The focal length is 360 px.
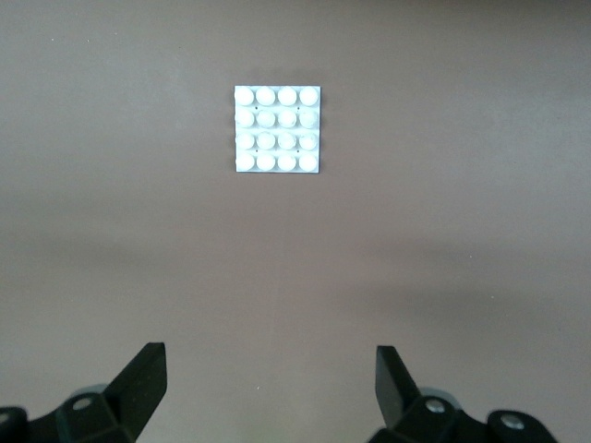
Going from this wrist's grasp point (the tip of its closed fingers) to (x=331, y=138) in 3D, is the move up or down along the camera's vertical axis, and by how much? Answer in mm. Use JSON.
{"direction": "up", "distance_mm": 187}

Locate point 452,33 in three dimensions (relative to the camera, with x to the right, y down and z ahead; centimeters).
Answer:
(22.0, -27.1, 50.6)

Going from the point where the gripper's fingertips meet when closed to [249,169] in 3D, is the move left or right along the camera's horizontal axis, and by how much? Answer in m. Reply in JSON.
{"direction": "left", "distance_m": 0.064}

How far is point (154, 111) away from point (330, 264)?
36.3 centimetres

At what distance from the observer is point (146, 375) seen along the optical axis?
0.428 ft

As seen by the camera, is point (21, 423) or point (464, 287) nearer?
point (21, 423)

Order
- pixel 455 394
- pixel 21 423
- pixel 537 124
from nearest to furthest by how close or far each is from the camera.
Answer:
pixel 21 423 < pixel 537 124 < pixel 455 394

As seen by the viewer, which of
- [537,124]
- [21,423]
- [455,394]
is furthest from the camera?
[455,394]

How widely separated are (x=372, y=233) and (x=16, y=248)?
596 mm

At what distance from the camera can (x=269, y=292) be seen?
0.590m

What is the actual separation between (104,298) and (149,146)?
0.273m

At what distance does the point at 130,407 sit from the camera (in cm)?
11.8

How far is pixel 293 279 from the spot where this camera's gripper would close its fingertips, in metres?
0.422

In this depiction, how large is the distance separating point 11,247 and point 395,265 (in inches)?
25.27

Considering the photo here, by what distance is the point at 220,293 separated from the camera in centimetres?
59.5

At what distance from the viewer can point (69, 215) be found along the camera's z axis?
1.913 ft

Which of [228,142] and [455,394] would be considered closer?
[228,142]

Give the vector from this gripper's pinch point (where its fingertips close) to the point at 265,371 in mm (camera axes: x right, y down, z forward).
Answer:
(-45, 198, 454)

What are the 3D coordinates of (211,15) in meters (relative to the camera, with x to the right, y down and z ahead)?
(-0.127, -0.304, 0.517)

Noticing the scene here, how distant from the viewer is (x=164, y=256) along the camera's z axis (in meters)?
0.588

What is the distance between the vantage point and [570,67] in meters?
0.506

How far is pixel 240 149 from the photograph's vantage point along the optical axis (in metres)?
0.546

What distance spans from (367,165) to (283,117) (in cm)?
14.6

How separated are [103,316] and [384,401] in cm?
61.1

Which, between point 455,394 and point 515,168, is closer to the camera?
point 515,168

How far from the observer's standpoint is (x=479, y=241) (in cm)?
55.7

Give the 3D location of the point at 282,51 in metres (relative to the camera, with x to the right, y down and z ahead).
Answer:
(-0.023, -0.252, 0.522)
